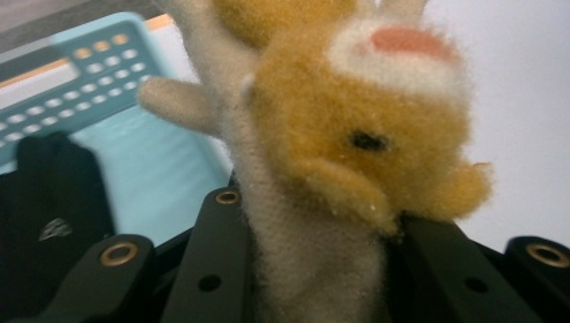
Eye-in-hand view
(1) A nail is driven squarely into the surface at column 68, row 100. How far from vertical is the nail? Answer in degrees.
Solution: 81°
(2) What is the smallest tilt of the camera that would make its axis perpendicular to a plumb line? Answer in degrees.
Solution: 67°
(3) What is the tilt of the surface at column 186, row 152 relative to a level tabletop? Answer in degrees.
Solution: 0°
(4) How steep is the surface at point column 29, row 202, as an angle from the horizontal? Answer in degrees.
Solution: 12°
